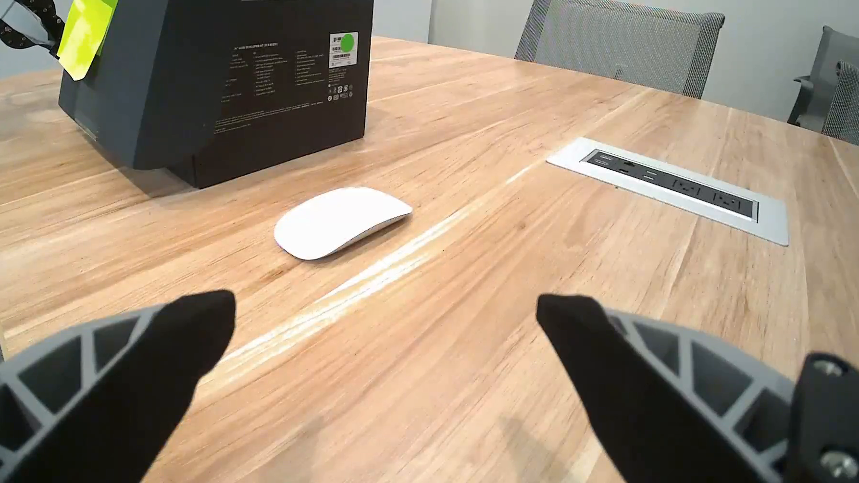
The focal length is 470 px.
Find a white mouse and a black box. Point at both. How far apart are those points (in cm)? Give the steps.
White mouse: pixel (345, 215), depth: about 34.1 cm
Black box: pixel (217, 80), depth: about 36.9 cm
Offset in the image plane: about 14.9 cm
Depth offset = 36.9 - 34.1 = 2.8 cm
Straight-line distance = sqrt(offset in the image plane^2 + depth offset^2) = sqrt(14.9^2 + 2.8^2) = 15.2 cm
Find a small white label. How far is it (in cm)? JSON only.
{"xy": [341, 40], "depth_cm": 46.6}
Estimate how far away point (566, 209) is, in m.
0.411
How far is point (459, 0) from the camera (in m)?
2.945
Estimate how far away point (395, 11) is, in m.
2.702
